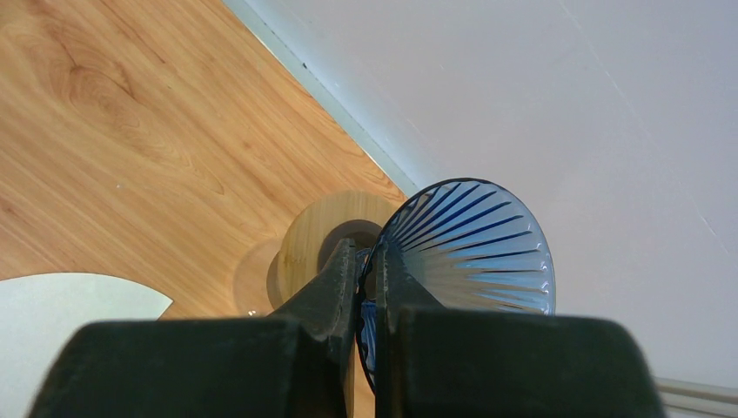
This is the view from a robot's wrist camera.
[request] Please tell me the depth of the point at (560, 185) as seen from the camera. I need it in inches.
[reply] 14.1 in.
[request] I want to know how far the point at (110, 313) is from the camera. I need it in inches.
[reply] 10.8 in.
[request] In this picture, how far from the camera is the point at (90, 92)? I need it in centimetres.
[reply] 29.9 cm.
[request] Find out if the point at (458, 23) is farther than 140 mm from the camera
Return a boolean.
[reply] True
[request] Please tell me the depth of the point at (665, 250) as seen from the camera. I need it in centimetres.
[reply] 34.8 cm.
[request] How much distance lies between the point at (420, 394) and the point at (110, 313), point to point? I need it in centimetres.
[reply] 31.9 cm.
